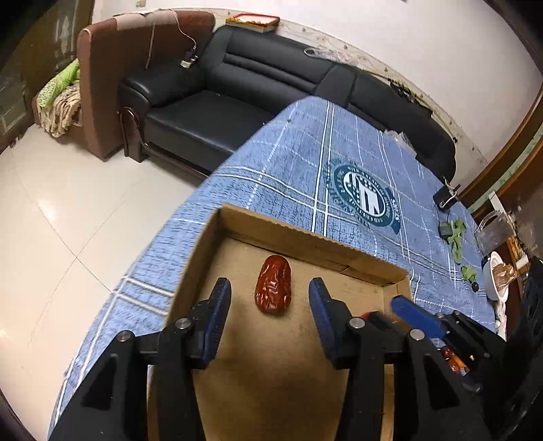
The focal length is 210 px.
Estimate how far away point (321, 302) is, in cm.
9.4
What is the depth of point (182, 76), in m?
0.885
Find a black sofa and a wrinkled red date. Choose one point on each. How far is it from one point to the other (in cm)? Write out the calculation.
Black sofa: at (237, 101), depth ≈ 106.6 cm
Wrinkled red date: at (273, 290), depth ≈ 13.8 cm
Gap in the image plane ≈ 81.7 cm
Depth gap = 106.6 - 13.8 = 92.8 cm
Total distance = √(gap in the image plane² + depth gap²) = √(81.7² + 92.8²) = 123.6 cm
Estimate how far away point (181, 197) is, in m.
1.068
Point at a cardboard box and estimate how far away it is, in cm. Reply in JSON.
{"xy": [305, 237], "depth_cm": 16.3}
